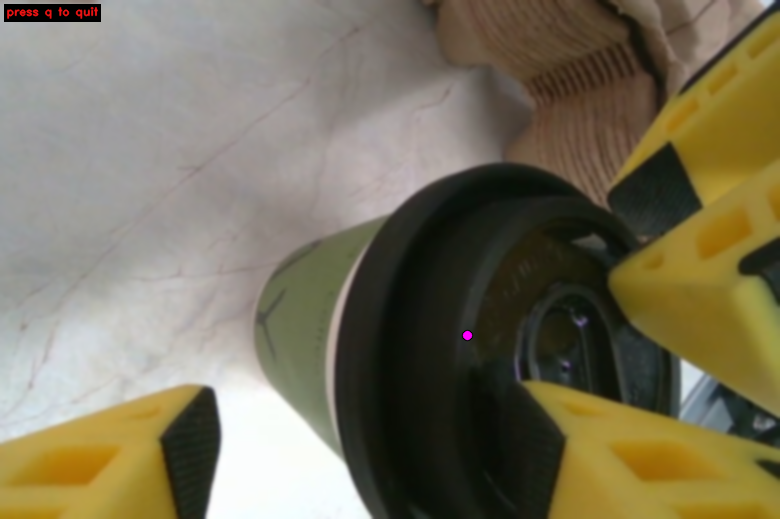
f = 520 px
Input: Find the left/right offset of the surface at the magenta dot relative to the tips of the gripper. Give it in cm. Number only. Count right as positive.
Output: 1.8
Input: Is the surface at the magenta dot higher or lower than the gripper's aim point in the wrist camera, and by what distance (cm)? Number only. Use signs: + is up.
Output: 1.7
